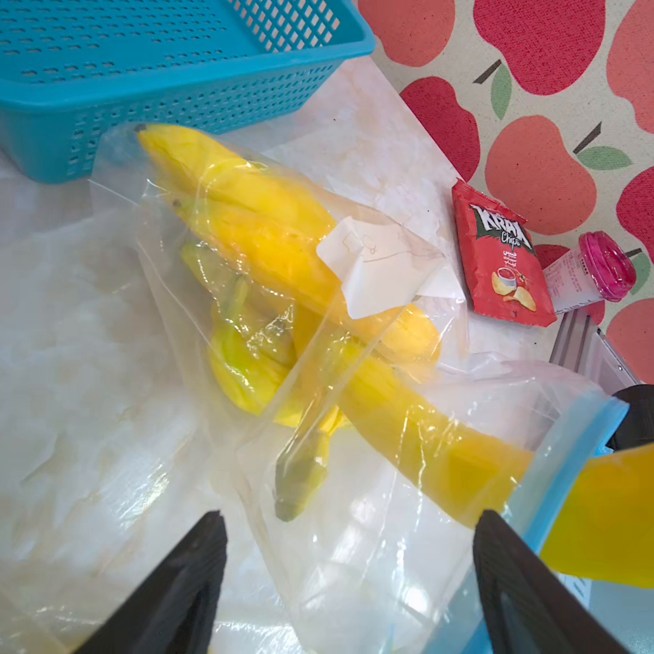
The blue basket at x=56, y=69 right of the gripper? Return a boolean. false
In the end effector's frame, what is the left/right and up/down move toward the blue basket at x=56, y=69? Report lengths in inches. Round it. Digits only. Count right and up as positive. -9, 5
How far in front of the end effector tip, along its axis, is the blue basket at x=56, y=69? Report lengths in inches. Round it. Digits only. 11
